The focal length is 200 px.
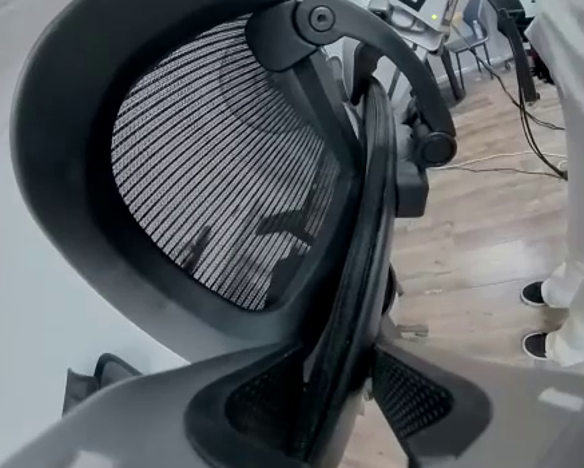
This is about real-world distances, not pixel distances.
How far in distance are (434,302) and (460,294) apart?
135mm

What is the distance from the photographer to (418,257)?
1.01 meters

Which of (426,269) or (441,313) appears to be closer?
(441,313)

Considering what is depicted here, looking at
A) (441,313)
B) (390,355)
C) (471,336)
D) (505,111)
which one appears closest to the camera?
(390,355)

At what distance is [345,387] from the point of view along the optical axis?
8.0 cm

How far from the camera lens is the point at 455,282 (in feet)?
2.54

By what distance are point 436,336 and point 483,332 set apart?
21.9cm

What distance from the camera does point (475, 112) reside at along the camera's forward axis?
117.4 cm

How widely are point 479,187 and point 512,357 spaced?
98.2cm

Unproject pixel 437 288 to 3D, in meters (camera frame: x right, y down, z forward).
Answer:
(0.736, 0.282, 0.834)

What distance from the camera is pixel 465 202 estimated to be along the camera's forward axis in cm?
92.7

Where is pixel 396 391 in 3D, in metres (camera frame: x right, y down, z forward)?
(0.045, 0.075, 0.071)

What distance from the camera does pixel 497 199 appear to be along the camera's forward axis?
0.76 meters

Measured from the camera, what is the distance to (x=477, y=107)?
1175 mm

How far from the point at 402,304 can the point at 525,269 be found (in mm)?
656

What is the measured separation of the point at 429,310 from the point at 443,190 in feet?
2.70

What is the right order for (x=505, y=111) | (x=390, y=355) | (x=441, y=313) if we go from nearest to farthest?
(x=390, y=355) < (x=441, y=313) < (x=505, y=111)

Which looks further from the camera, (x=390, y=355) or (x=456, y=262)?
(x=456, y=262)

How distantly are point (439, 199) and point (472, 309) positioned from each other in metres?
0.75

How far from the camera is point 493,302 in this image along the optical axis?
58.1cm

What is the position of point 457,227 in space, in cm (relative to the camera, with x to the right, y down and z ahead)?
(93.3, -4.4, 89.9)

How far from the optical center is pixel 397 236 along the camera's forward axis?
121.2cm
